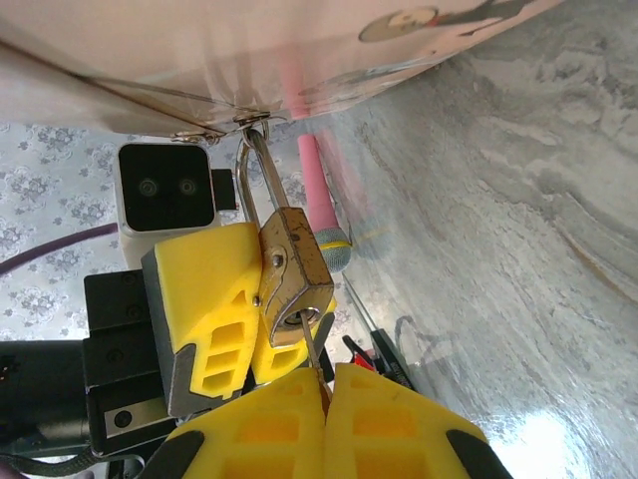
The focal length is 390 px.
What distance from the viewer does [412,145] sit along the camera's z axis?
17.7 centimetres

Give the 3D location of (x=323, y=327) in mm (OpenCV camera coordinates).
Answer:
(1, 31, 138)

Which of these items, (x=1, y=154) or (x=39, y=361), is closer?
(x=39, y=361)

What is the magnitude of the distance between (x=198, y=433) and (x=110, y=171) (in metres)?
0.61

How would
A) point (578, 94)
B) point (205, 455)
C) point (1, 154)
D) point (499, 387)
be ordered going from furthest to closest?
point (1, 154), point (499, 387), point (578, 94), point (205, 455)

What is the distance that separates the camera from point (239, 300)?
0.357ft

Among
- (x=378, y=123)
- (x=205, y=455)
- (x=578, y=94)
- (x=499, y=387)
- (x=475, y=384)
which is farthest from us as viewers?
(x=378, y=123)

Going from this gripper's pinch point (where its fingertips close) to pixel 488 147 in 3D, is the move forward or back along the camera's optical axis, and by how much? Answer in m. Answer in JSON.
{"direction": "forward", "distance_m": 0.023}

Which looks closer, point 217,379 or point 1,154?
point 217,379

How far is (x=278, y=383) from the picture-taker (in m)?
0.08

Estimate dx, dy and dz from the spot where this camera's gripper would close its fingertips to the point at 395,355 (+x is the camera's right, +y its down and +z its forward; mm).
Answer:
(74, 81, 297)

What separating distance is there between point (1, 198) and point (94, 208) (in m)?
0.13

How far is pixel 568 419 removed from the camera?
11.6cm

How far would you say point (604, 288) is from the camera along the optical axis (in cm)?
8.7

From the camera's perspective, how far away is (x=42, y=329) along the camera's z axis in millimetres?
627

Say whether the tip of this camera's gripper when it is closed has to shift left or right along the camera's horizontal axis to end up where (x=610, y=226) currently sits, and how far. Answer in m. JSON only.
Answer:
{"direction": "right", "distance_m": 0.059}

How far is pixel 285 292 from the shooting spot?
96 mm

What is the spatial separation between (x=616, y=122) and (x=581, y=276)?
3.8 centimetres

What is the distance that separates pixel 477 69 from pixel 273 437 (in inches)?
4.24

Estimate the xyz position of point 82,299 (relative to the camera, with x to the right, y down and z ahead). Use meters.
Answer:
(-0.384, 0.097, 0.623)

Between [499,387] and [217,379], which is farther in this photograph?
[499,387]

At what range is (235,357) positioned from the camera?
125 millimetres

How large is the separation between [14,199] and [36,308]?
17.7 centimetres

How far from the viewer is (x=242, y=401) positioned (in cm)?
7.4

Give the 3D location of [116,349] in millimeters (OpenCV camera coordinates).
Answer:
(-80, 43, 150)

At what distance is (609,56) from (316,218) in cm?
39.6

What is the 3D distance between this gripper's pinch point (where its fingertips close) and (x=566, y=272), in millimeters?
67
